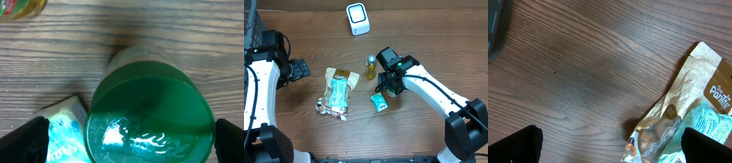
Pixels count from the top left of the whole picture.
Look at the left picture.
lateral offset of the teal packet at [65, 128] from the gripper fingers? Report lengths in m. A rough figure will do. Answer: left 0.06 m
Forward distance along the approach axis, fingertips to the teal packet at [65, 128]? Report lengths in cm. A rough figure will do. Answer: 4 cm
